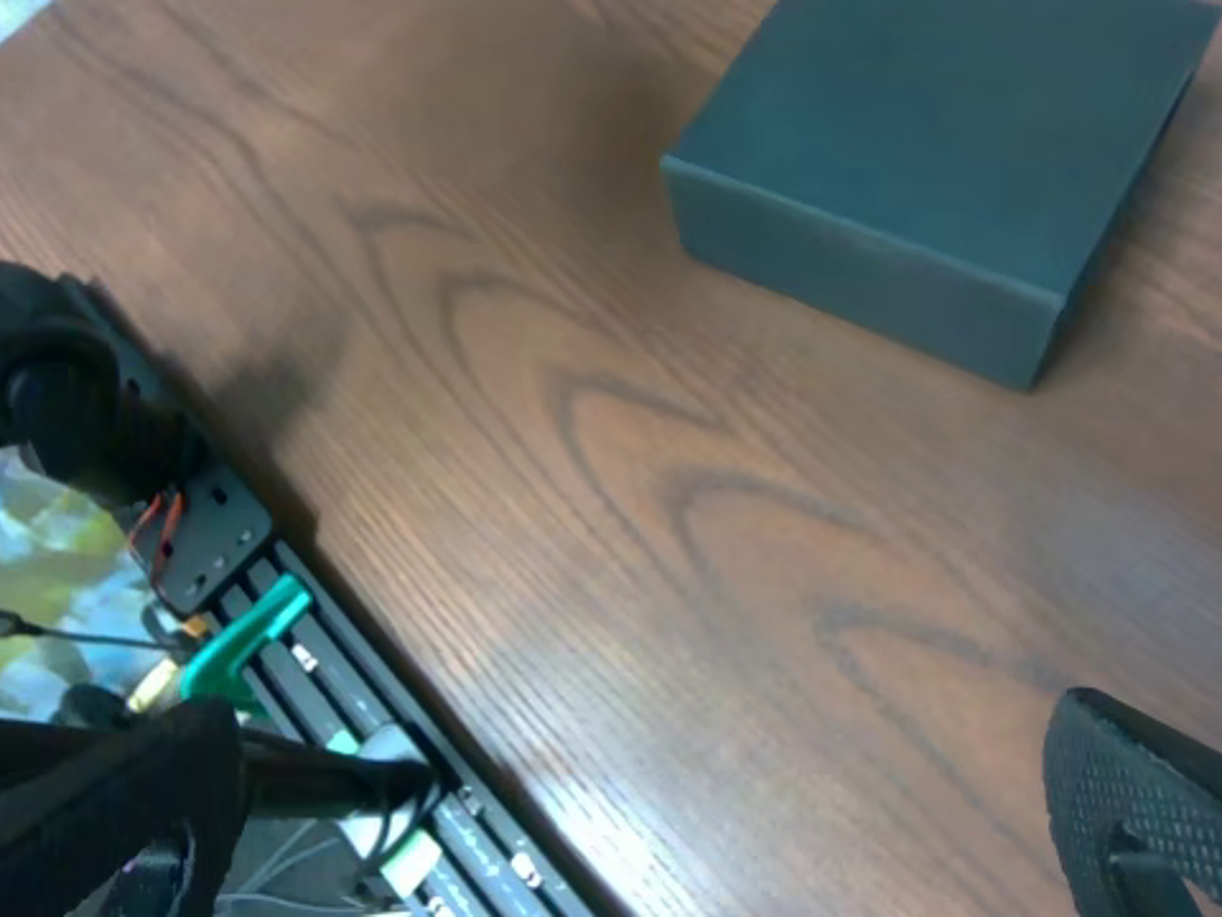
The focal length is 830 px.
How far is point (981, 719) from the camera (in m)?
0.356
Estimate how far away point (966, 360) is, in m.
0.405
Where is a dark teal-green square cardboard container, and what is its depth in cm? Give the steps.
Pixel: (902, 166)
Edge pixels: (746, 46), (1120, 200)
Apparent size = sqrt((1120 - 746)^2 + (200 - 46)^2) = 404 px
Physical size ≈ 19.6 cm
Distance = focal length * physical size / apparent size = 830 * 19.6 / 404 = 40.3 cm
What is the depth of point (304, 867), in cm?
38.5
